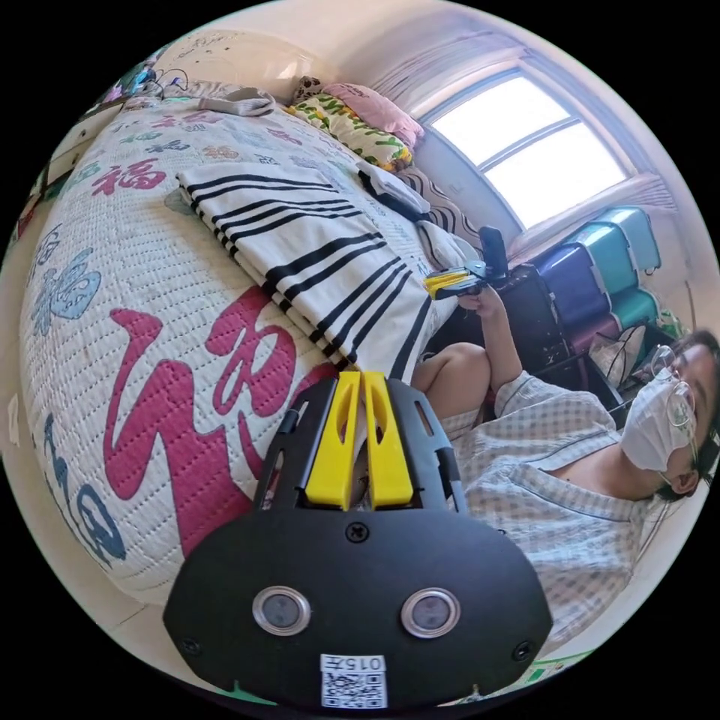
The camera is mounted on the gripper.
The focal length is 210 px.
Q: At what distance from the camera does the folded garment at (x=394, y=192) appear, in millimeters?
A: Looks like 566 mm.
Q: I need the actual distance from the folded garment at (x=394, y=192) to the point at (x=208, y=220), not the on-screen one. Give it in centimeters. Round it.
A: Around 66 cm, point to point.
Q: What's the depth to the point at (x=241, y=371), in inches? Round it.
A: About 5 in from the camera.
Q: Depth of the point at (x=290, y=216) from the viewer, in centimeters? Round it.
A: 20 cm, roughly.
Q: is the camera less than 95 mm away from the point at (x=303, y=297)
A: No
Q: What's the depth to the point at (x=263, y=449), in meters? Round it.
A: Looks like 0.12 m.
